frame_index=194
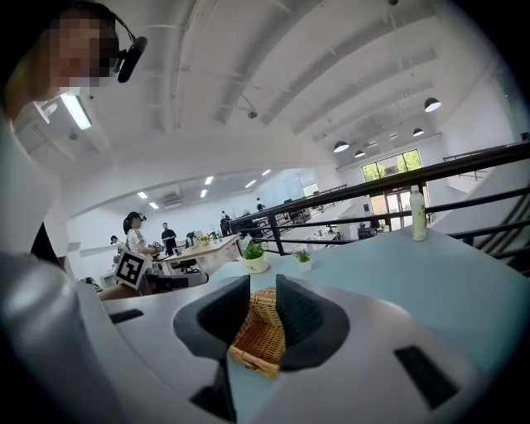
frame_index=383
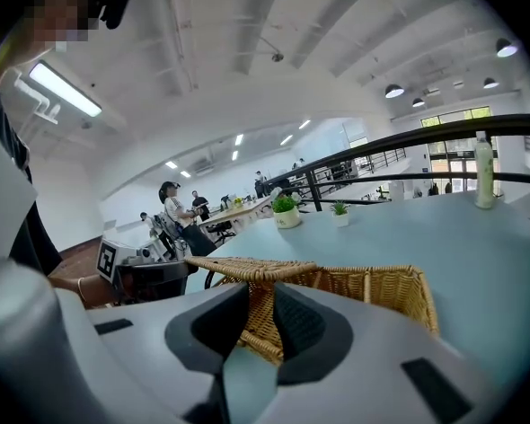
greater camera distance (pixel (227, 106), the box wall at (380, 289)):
pixel (227, 106)
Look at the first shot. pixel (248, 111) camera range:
9 ft
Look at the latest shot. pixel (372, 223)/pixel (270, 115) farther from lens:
pixel (270, 115)
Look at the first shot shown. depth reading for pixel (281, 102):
9 ft
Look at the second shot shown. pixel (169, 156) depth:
7 ft
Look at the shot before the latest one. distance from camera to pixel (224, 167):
9 ft
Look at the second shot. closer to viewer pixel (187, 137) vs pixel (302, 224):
pixel (302, 224)
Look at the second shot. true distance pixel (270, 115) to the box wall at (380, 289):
11 ft
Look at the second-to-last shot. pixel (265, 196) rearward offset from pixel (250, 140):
8 ft
